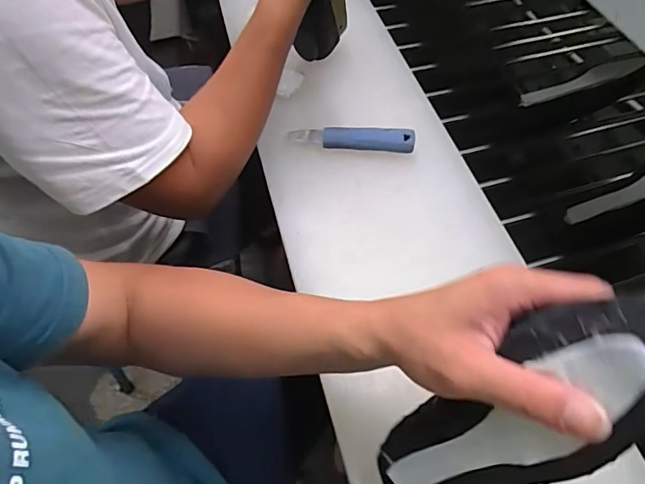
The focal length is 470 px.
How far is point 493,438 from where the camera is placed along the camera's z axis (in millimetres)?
275

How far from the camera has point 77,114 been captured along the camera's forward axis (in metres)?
0.381

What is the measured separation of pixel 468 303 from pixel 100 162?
316 mm

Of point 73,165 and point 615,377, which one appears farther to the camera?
point 73,165

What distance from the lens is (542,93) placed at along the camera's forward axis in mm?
641

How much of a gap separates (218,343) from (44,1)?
270 millimetres

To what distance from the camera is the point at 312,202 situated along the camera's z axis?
22.01 inches

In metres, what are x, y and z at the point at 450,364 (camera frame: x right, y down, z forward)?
(0.071, 0.066, 0.262)

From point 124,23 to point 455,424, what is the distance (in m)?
0.435

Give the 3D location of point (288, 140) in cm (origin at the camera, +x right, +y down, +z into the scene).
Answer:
(-4.1, -12.9, 59.0)

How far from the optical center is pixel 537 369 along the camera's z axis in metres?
0.242

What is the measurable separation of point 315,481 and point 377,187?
0.733m

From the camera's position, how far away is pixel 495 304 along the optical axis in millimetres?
268

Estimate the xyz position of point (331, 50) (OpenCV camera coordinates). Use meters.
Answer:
(0.014, -0.280, 0.669)

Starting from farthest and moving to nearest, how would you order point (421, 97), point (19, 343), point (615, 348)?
point (421, 97), point (19, 343), point (615, 348)

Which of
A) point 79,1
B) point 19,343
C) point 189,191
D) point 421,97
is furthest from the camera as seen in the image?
point 421,97

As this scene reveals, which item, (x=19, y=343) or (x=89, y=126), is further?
(x=89, y=126)

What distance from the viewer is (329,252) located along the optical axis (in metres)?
0.553

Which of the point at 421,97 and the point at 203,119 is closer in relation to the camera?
the point at 203,119

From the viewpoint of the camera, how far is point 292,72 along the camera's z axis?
2.146 ft

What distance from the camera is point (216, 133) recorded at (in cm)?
51.4

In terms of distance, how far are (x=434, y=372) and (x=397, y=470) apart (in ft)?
0.356

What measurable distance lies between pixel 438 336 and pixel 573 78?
1.864 ft
